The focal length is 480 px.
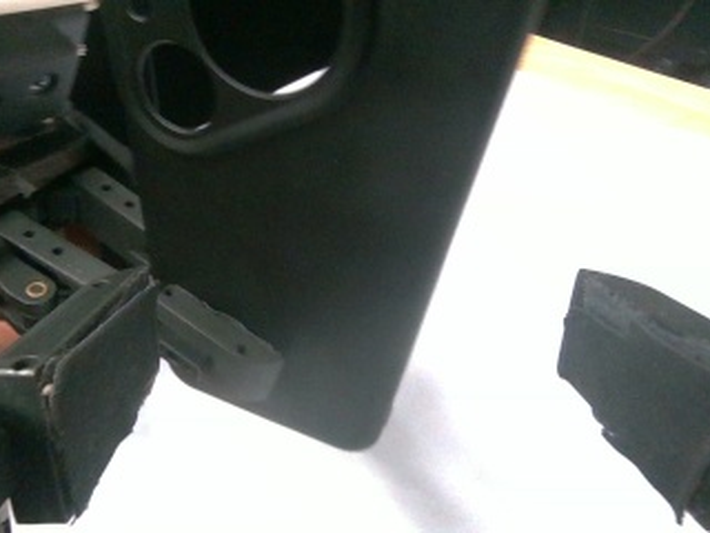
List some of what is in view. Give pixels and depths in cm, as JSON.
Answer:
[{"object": "case", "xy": [318, 223], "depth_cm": 11.0}]

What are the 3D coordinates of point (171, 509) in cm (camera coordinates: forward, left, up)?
(23.2, 9.1, -12.1)

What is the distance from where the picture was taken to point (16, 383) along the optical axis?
5.6 cm

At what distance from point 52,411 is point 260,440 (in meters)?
0.21

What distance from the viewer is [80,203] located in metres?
0.16

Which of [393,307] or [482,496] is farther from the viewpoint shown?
[482,496]

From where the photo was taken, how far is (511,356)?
0.27 meters

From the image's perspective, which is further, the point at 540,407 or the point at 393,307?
the point at 540,407

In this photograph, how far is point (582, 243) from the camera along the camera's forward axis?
317 mm

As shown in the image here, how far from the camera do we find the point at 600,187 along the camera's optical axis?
0.35 m

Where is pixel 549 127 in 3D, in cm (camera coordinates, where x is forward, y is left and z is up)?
(40.1, -15.4, 11.1)

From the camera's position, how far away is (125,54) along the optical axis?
0.10 m

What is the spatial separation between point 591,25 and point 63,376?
1.67m

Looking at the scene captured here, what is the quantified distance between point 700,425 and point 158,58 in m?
0.12

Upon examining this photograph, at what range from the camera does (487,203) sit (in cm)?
35.1

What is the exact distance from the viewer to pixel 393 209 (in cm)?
10.4

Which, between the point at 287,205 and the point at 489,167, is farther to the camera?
the point at 489,167

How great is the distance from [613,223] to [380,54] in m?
0.28
